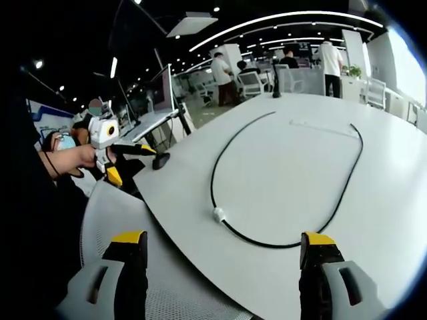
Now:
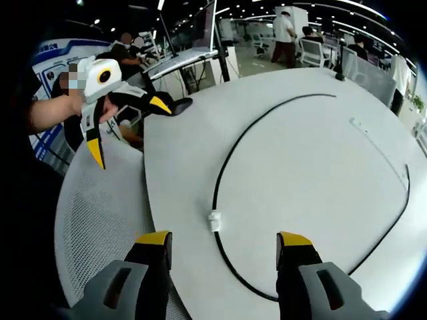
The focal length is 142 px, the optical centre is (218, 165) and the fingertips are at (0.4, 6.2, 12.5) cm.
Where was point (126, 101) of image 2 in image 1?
[124, 150]
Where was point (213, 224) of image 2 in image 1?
[219, 216]
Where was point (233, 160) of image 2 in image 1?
[216, 178]
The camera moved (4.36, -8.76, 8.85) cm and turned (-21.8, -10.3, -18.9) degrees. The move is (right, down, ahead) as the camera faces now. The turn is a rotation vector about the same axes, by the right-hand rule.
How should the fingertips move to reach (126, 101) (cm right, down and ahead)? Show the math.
Match in image 1: (124, 150)
Lens distortion: too large to triangulate
Depth by eye ≈ 20.7 cm
Right of the camera ≈ -17.5 cm
Down from the camera ≈ -12.1 cm
From the fingertips = (right, down, depth) − fingertips = (-17.5, -12.1, 20.7) − (0.4, 6.2, 12.5) = (-17.9, -18.3, 8.2) cm
Between the fingers? no
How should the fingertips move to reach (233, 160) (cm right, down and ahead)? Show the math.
Match in image 1: (216, 178)
Lens distortion: small
Without the rotation = (216, 178) rotated by (21.8, 10.3, 18.9) degrees = (247, 126)
Parallax in y = 126 − 160 = -34 px
Pixels from centre = 126 − 165 = -39 px
Depth = (focal length × move down − pixels from centre × move ahead) / parallax = (142 × (-8.76) − (-39) × 8.85) / (-34) = (-1243.92 − (-345.15)) / (-34) = -898.77 / (-34) = 26.4 cm
Right of the camera = (x − centre x) × depth / focal length = (233 − 218) × 26.4 / 142 = 2.8 cm
Down from the camera = (y − centre y) × depth / focal length = (160 − 165) × 26.4 / 142 = -0.9 cm
From the fingertips = (right, down, depth) − fingertips = (2.8, -0.9, 26.4) − (0.4, 6.2, 12.5) = (2.4, -7.1, 13.9) cm
Between the fingers? no
